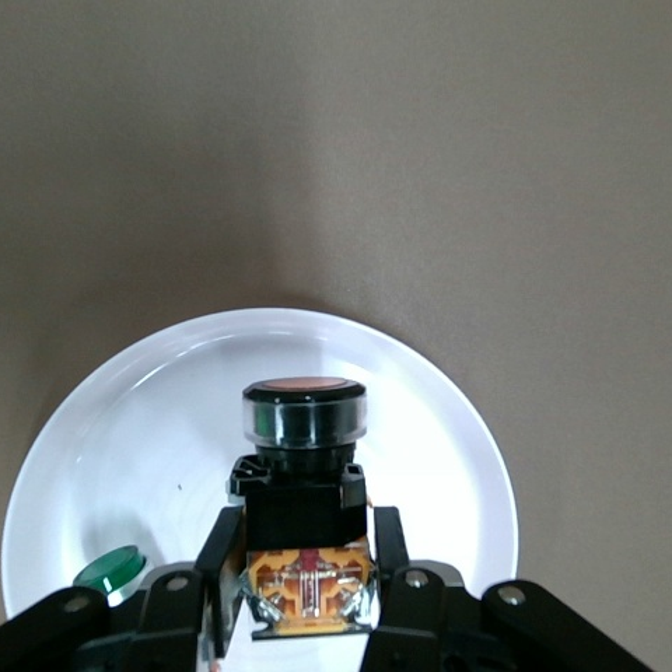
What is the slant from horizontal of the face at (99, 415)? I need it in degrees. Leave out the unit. 24
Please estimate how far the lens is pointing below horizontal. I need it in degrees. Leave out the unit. 82
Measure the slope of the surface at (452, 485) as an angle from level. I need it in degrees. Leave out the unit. 2
